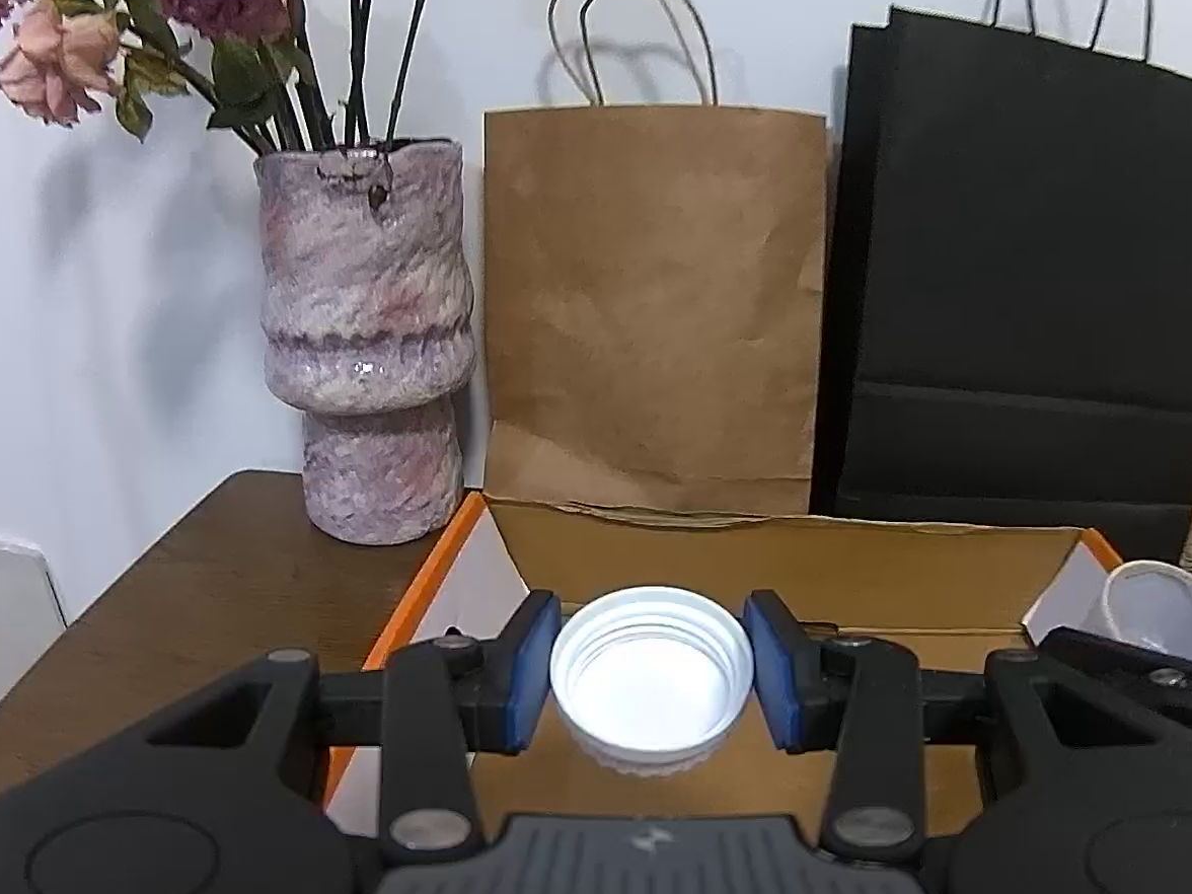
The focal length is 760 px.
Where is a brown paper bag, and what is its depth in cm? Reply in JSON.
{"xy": [650, 241], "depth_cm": 42.4}
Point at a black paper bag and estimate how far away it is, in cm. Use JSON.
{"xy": [1055, 205], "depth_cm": 35.2}
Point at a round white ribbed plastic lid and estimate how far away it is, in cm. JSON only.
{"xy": [650, 667], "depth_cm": 14.0}
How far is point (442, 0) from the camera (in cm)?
42.9
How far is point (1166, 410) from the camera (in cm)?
38.2
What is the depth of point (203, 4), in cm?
25.2
